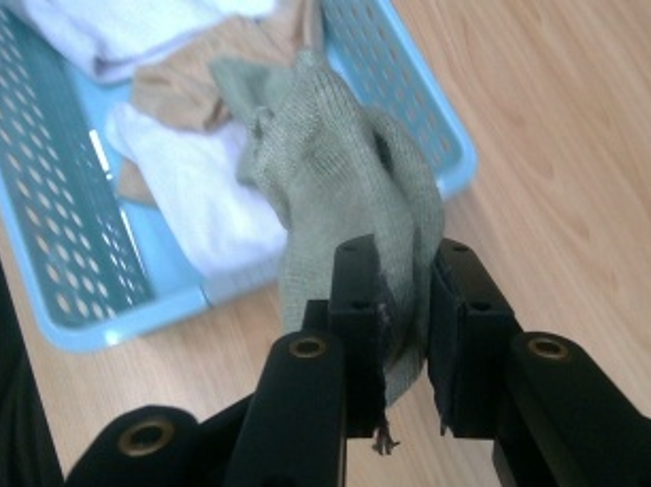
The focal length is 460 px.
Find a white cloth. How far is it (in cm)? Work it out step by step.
Pixel: (224, 226)
Edge pixels: (160, 205), (242, 151)
Size in pixels = √((242 − 160)² + (205 − 151)²) = 98 px
Actual size ≈ 5.8 cm
Depth = focal length × actual size / size in pixels = 460 × 5.8 / 98 = 27.2 cm
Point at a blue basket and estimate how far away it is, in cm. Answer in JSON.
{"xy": [115, 283], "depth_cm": 27.0}
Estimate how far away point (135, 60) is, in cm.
30.5
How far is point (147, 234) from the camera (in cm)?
28.3
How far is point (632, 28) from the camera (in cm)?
36.4
